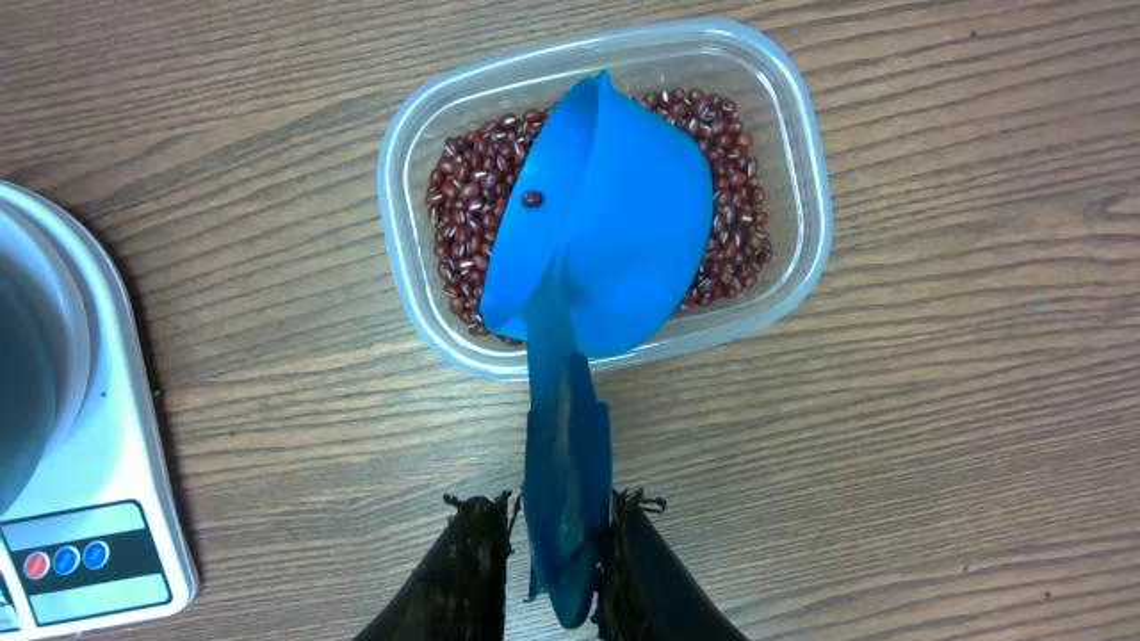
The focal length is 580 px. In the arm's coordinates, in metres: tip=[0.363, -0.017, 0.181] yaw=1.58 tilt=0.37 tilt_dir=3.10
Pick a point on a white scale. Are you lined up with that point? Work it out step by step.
White scale: at (97, 567)
Where the gripper would land: (559, 366)
Error right in the image ~ -0.217 m
Error up in the image ~ -0.095 m
Image right, in the arm's axes = (cos(yaw), sin(yaw)) = (cos(1.58), sin(1.58)) = (-0.009, 1.000)
Image up, in the arm's axes = (-sin(yaw), cos(yaw)) = (-1.000, -0.009)
Move = error right * image right + error up * image up = -0.217 * (-0.009, 1.000) + (-0.095) * (-1.000, -0.009) = (0.097, -0.216) m
Target = tip + move = (0.363, -0.017) + (0.097, -0.216) = (0.460, -0.233) m
Distance to move = sqrt(0.097**2 + (-0.216)**2) = 0.237 m
Lined up (within 0.02 m)? 0.237 >= 0.02, so no
